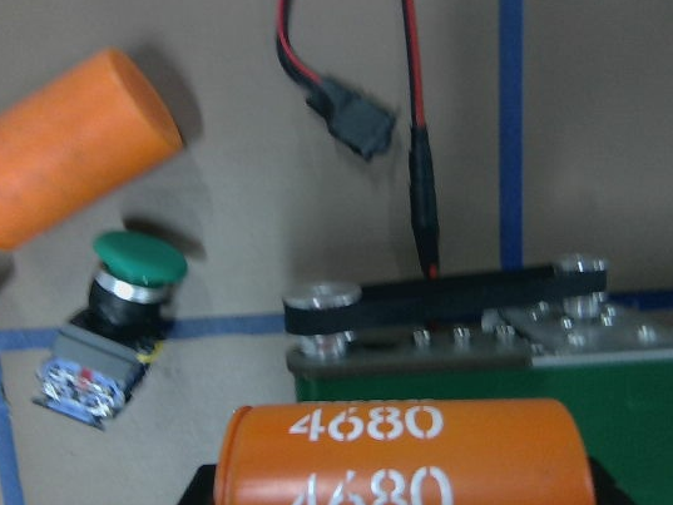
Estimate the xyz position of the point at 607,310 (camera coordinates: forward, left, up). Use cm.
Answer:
(22.7, -10.7, -2.3)

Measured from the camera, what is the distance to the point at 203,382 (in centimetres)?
26.8

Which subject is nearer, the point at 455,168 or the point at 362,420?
the point at 362,420

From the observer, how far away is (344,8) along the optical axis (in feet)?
0.79

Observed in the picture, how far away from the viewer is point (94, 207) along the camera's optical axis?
0.26m

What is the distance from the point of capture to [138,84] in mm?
219

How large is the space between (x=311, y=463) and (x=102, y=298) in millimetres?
149

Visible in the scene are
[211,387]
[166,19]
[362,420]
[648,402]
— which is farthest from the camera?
[211,387]

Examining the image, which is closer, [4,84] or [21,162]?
[21,162]

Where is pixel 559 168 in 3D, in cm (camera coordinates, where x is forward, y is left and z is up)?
(25.2, -9.7, 3.6)

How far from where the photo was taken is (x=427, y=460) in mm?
112

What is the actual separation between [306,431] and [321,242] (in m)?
0.14

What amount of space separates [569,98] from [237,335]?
7.01 inches

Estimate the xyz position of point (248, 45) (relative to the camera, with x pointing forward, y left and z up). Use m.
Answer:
(0.244, 0.036, 0.086)

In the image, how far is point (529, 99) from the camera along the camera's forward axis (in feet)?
0.81

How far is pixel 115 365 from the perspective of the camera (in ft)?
0.77

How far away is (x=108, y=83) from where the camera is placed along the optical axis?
0.675 feet

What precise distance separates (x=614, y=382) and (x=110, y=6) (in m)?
0.24

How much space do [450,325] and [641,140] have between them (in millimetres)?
127

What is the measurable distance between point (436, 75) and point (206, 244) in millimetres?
123

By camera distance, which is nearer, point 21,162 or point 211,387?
point 21,162

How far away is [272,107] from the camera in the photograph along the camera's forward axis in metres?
0.25

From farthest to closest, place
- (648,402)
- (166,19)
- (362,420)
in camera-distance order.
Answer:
1. (166,19)
2. (648,402)
3. (362,420)
